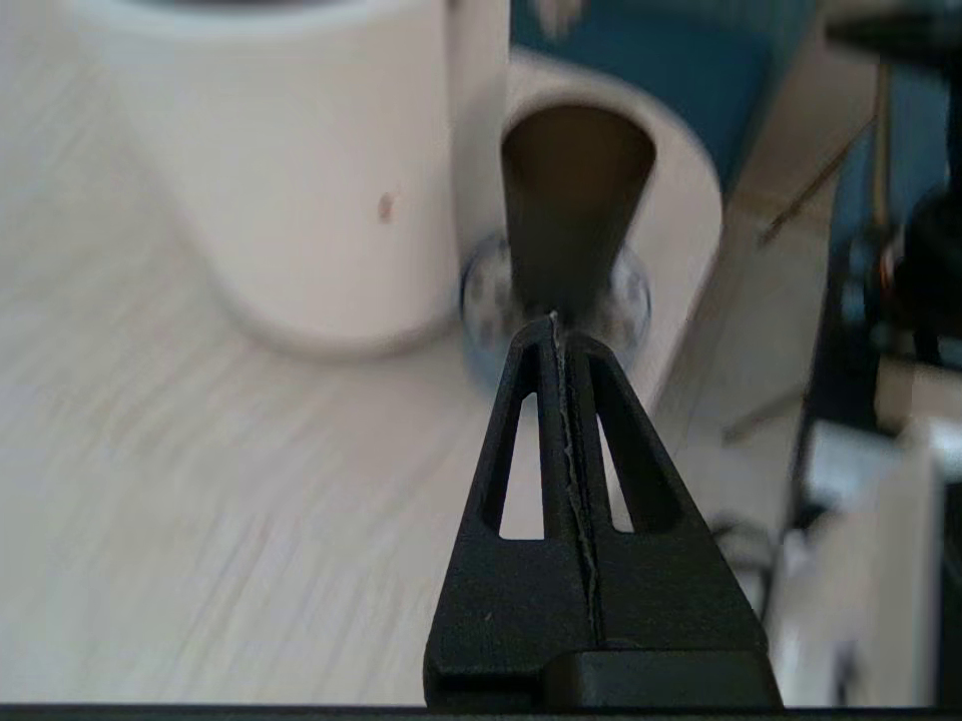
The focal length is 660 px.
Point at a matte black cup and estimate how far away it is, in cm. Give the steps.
Pixel: (577, 148)
Opposite edges: (524, 305), (595, 106)
Apparent size = sqrt((595 - 524)^2 + (305 - 106)^2) = 211 px
Real size: about 11.7 cm
Distance = focal length * real size / apparent size = 660 * 11.7 / 211 = 36.6 cm
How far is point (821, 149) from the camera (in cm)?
132.5
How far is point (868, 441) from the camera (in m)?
0.475
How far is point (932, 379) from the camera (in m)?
0.501
